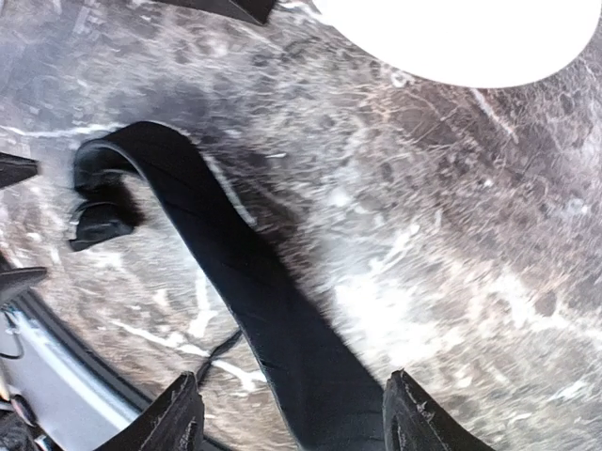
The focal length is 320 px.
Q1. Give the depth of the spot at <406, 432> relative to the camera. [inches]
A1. 2.9

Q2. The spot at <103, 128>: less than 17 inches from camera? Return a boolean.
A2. true

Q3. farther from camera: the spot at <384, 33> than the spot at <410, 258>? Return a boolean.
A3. false

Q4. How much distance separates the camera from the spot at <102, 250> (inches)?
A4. 9.4

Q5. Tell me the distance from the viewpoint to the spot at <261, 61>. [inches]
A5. 6.3

